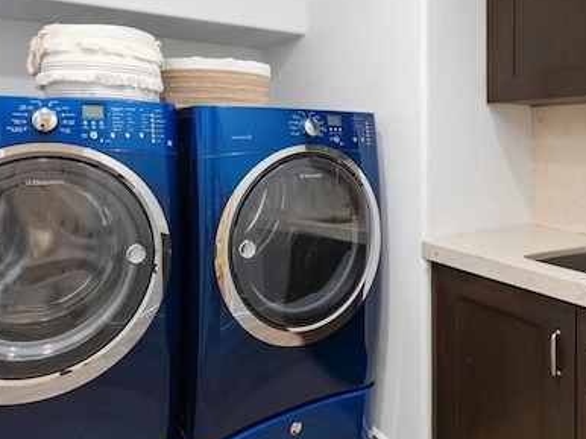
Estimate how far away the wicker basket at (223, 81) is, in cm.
177.9
